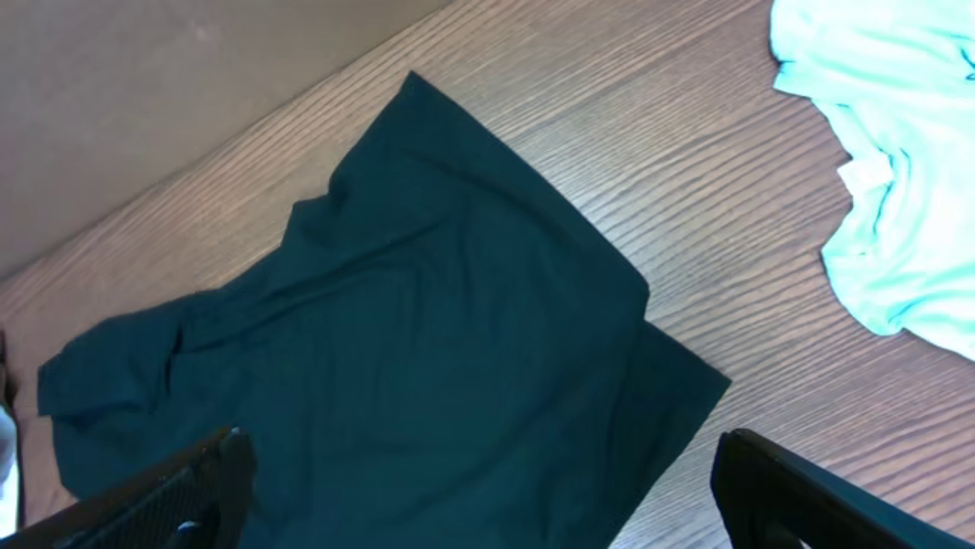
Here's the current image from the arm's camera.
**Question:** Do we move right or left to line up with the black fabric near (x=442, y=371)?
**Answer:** left

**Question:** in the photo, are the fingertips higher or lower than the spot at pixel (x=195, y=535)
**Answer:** higher

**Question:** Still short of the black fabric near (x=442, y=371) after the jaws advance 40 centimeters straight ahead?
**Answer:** nope

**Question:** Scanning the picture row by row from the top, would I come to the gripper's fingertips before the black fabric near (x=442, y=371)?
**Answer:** nope

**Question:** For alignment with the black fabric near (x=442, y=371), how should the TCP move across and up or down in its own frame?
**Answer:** 4.0 centimeters to the left / 20.3 centimeters down

